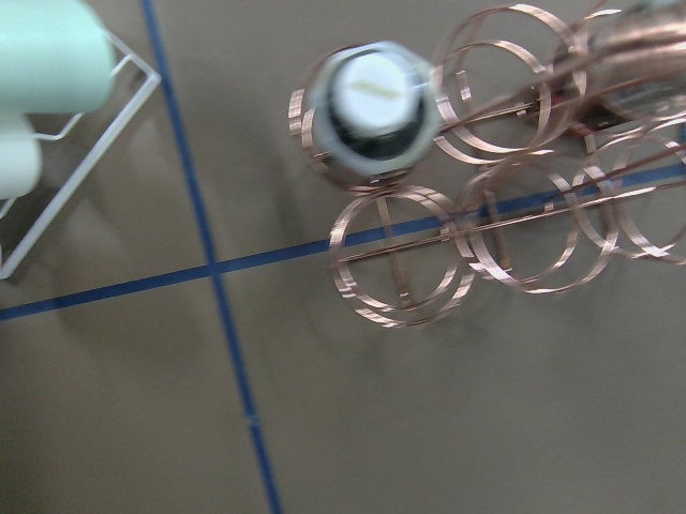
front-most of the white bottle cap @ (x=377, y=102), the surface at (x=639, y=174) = the white bottle cap @ (x=377, y=102)
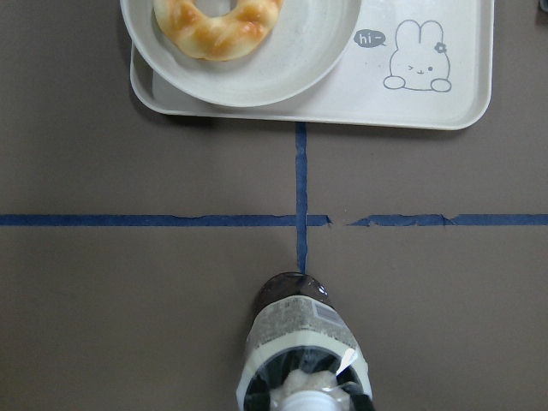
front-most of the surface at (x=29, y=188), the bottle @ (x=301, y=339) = the bottle @ (x=301, y=339)
